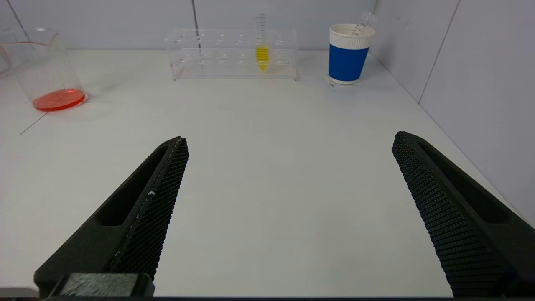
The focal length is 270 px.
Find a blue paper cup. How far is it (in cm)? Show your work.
Position in the image: (350, 46)
Endpoints: (350, 84), (352, 24)
Size in the image = √((352 - 350)² + (84 - 24)²) = 60 px
True size ≈ 10.8 cm
Depth = focal length × true size / size in the image = 270 × 10.8 / 60 = 48.6 cm
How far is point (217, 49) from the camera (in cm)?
51.6
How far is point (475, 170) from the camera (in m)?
0.32
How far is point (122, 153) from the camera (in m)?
0.34
